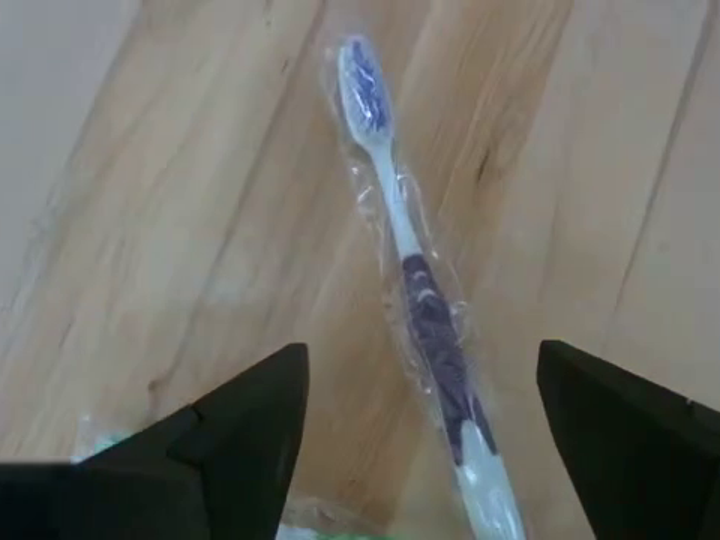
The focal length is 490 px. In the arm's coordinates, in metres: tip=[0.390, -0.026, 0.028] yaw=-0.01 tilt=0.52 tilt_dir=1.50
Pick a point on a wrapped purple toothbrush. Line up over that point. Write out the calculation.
Wrapped purple toothbrush: pixel (413, 270)
Going straight down, the gripper lands at: (415, 358)
Offset right in the picture ≈ -0.001 m
Offset up in the picture ≈ 0.026 m
Picture right, in the arm's axes = (cos(yaw), sin(yaw)) = (cos(-0.01), sin(-0.01)) = (1.000, -0.010)
Picture up, in the arm's axes = (-sin(yaw), cos(yaw)) = (0.010, 1.000)
Move = offset right × picture right + offset up × picture up = -0.001 × (1.000, -0.010) + 0.026 × (0.010, 1.000) = (-0.001, 0.026) m
Target = tip + move = (0.390, -0.026) + (-0.001, 0.026) = (0.389, 0.000) m
Length of the move = √((-0.001)² + 0.026²) = 0.026 m
Lined up before the move (within 0.02 m)? 0.026 ≥ 0.02, so no
